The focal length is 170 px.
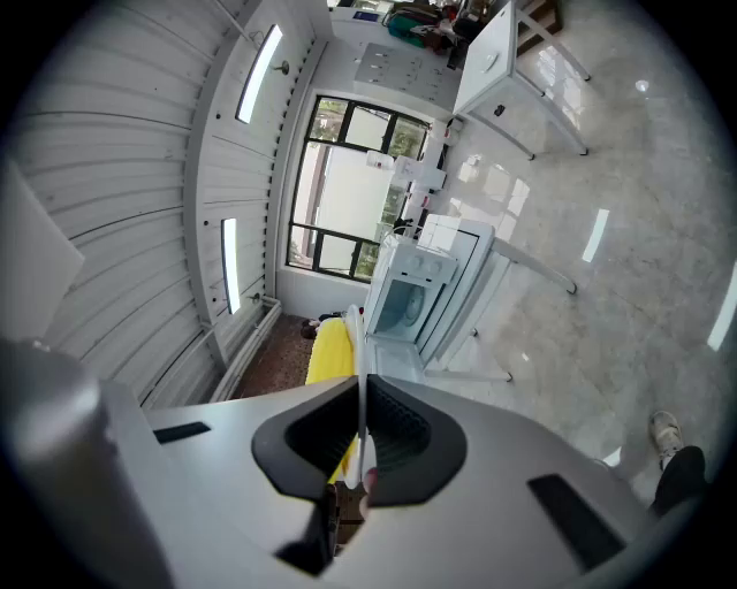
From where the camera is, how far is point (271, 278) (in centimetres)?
352.2

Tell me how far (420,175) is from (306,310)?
363.4 centimetres

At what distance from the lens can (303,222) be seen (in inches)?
133.43

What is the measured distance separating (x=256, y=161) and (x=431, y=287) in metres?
3.037

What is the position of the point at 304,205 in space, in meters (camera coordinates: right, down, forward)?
(-1.309, -1.797, 3.235)

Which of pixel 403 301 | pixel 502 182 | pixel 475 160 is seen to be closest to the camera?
pixel 403 301

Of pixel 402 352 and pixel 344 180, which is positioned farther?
pixel 344 180

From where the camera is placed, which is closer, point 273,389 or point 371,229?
point 273,389

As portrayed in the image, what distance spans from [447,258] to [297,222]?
356.8cm

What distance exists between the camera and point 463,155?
1.959m

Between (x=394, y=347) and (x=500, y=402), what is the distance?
984 millimetres

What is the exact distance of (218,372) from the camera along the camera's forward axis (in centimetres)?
217.9

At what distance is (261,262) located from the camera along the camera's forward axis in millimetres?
3216

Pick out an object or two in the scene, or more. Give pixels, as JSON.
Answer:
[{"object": "corn", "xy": [327, 351]}]

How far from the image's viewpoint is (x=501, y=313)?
1.161 metres

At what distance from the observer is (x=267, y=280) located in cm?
353.3

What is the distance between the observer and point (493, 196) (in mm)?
1389

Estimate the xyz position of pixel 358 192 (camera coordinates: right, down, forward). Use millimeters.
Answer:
(-195, -1988, 3170)
